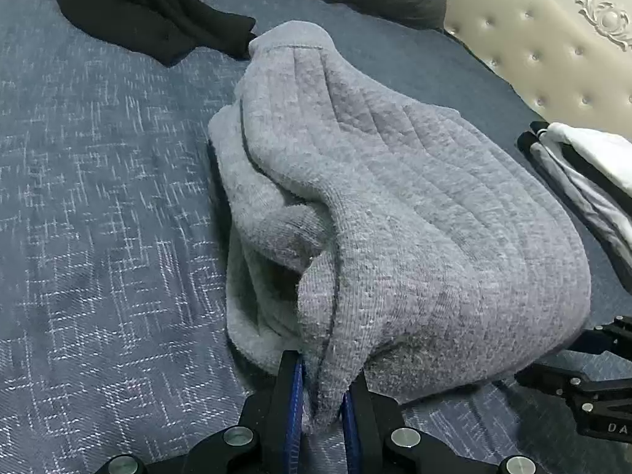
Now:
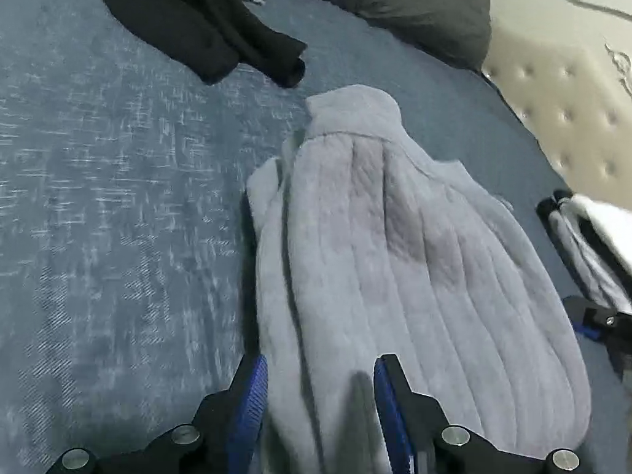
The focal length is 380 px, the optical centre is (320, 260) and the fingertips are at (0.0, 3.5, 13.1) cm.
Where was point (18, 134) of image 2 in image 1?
[0, 127]
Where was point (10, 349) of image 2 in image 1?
[0, 290]
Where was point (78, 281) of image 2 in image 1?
[58, 227]
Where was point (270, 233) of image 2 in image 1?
[230, 143]
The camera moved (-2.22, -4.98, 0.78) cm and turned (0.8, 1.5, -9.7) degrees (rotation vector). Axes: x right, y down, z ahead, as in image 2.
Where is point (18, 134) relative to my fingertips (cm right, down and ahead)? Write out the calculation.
Match in image 1: (0, 127)
Lens distortion: too large to triangulate
Depth ≈ 17.0 cm
Right of the camera ≈ -18.7 cm
Down from the camera ≈ -7.8 cm
From the fingertips = (right, down, depth) − fingertips = (-18.7, -7.8, 17.0) − (0.0, 3.5, 13.1) = (-18.7, -11.3, 3.9) cm
Would the fingertips close on that exact spot? no
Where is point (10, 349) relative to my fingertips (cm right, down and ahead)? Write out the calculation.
Match in image 1: (0, 290)
Lens distortion: too large to triangulate
Depth ≈ 12.3 cm
Right of the camera ≈ -13.8 cm
Down from the camera ≈ 3.9 cm
From the fingertips = (right, down, depth) − fingertips = (-13.8, 3.9, 12.3) − (0.0, 3.5, 13.1) = (-13.8, 0.4, -0.8) cm
Would the fingertips close on that exact spot? no
